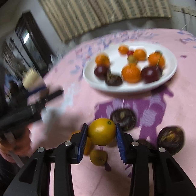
**Question:** If I'm looking through this camera, how far away is the yellow-orange citrus fruit at pixel (101,131)?
A. 19.3 cm
B. 10.3 cm
C. 5.5 cm
D. 36.1 cm
**Answer:** B

**Question:** which one closer to camera, the spot at (57,134) or the smaller yellow fruit at pixel (99,157)?
A. the smaller yellow fruit at pixel (99,157)
B. the spot at (57,134)
**Answer:** A

**Question:** The white plate at pixel (172,66) or the spot at (172,136), which one's closer?
A. the spot at (172,136)
B. the white plate at pixel (172,66)
**Answer:** A

**Question:** In this picture, how far from the camera is the dark wrinkled fruit at pixel (123,119)?
A. 6.7 cm
B. 27.7 cm
C. 13.6 cm
D. 56.3 cm
**Answer:** C

**Question:** So is the spot at (77,32) further from the camera than 60 cm, would you say?
A. Yes
B. No
**Answer:** A

**Question:** I'm wondering how far the dark wrinkled fruit at pixel (123,119) is from the yellow-orange citrus fruit at pixel (101,131).
A. 2.6 cm
B. 8.6 cm
C. 15.5 cm
D. 4.8 cm
**Answer:** D

**Question:** Farther one, the spot at (76,163) or the spot at (79,43)?
A. the spot at (76,163)
B. the spot at (79,43)
**Answer:** B

